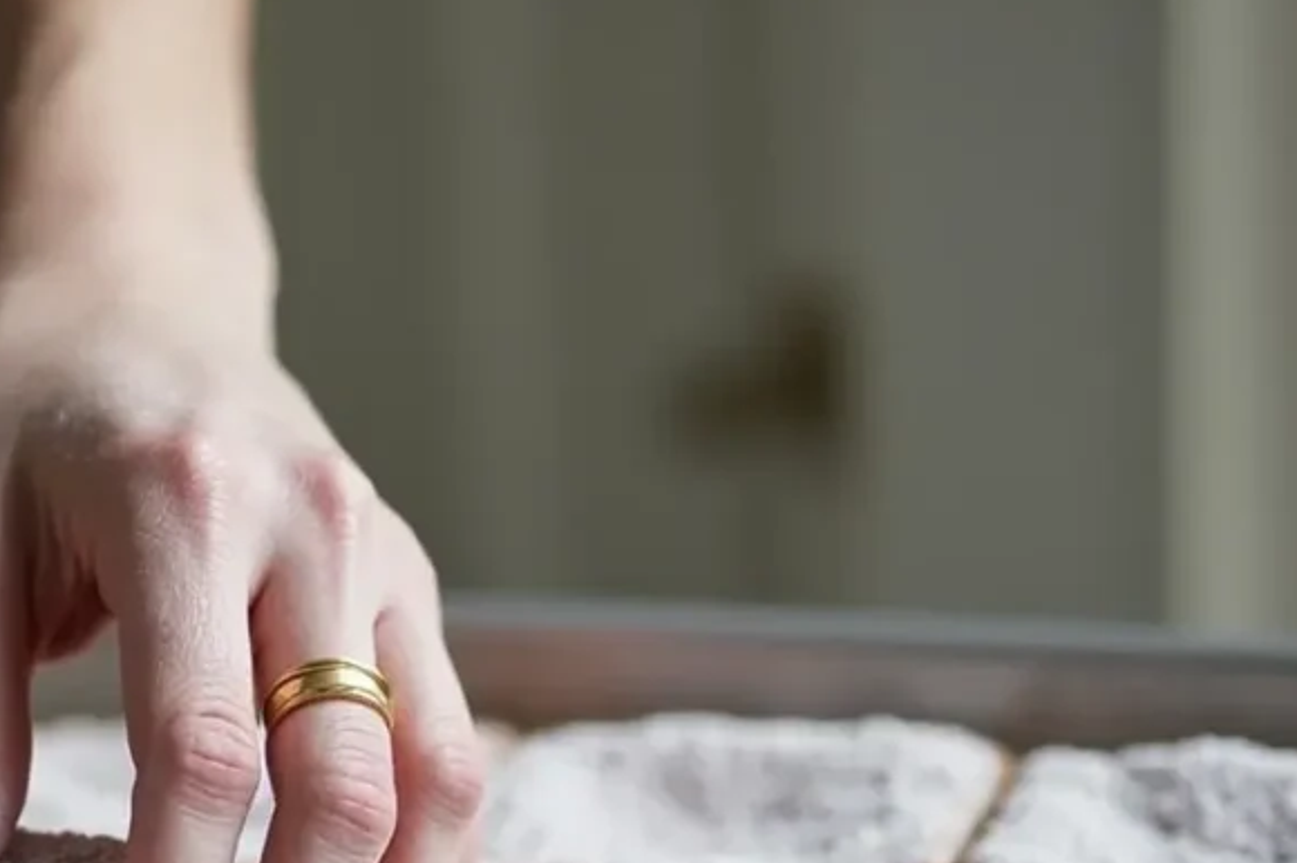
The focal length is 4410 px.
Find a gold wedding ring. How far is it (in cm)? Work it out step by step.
Location: (329, 689)
Opposite edges: (262, 700), (390, 687)
Size in the image = √((390 - 262)² + (700 - 687)²) = 129 px
True size ≈ 1.9 cm
Distance = focal length · true size / size in the image = 4410 · 1.9 / 129 = 65.0 cm
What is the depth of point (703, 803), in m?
0.763
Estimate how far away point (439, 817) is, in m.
0.653
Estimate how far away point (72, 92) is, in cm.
74.8
